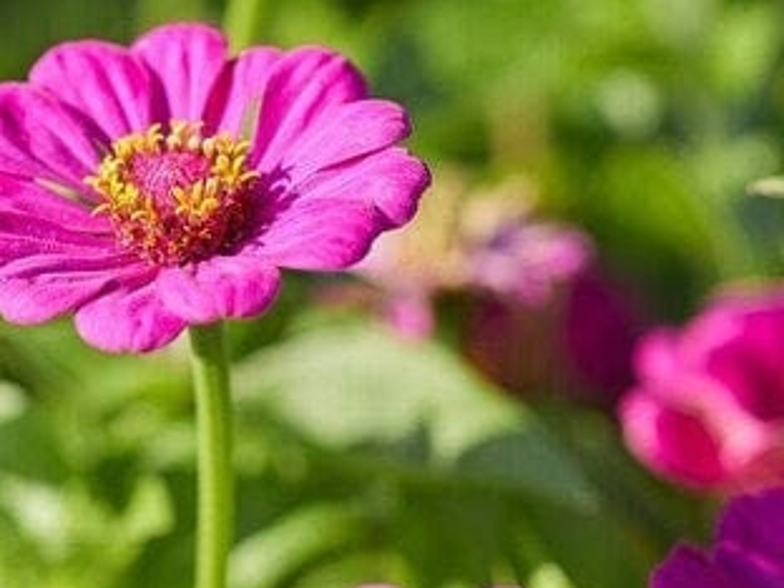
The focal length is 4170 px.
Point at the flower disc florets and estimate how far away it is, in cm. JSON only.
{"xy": [177, 192], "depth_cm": 51.3}
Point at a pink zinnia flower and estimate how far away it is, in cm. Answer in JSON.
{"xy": [167, 184], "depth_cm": 51.4}
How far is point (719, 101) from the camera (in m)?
0.68
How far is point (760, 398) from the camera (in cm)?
60.5
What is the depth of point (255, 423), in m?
0.61
